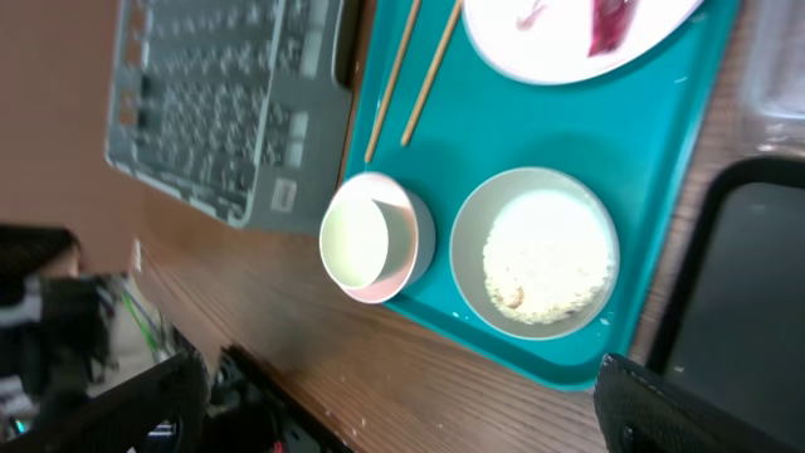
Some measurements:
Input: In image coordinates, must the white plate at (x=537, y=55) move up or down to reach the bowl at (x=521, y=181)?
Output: down
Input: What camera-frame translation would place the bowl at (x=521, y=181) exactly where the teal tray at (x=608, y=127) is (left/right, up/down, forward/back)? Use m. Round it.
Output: right: 0.06 meters; up: 0.04 meters; back: 0.01 meters
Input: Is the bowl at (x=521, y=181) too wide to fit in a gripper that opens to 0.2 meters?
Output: no
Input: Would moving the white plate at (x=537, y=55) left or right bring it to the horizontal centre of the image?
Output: left
